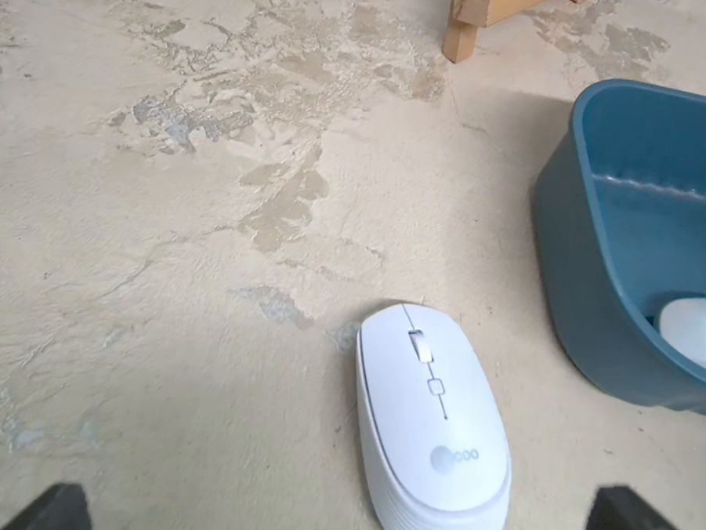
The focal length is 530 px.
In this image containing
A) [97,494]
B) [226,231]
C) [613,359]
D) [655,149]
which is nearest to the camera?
[97,494]

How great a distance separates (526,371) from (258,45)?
0.776 feet

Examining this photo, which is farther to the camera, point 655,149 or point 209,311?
point 655,149

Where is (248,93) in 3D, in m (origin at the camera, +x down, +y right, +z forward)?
(-0.096, -0.063, 0.304)

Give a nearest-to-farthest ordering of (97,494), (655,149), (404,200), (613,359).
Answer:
(97,494) < (613,359) < (404,200) < (655,149)

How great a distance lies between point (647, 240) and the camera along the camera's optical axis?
1.044 feet

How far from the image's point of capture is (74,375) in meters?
0.218

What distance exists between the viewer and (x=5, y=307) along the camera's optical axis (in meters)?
0.222

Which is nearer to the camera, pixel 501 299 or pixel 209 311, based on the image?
pixel 209 311

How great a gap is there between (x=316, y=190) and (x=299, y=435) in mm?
119

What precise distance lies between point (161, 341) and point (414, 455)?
115 mm

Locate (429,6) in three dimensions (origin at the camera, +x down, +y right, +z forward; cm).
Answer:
(-18.2, 5.7, 38.0)

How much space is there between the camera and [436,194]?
0.301 metres

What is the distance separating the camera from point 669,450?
26.5 centimetres

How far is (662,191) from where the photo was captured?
0.337 metres

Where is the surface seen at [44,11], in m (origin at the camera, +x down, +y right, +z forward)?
(-0.141, -0.183, 0.296)

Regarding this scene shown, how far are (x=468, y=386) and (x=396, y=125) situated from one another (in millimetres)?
160

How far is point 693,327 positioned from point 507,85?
180 mm

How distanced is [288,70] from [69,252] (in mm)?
161

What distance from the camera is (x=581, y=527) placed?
23.9 centimetres

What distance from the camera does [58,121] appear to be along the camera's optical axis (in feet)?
0.873

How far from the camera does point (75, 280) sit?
23.4 cm

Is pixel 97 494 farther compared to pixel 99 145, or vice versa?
pixel 99 145
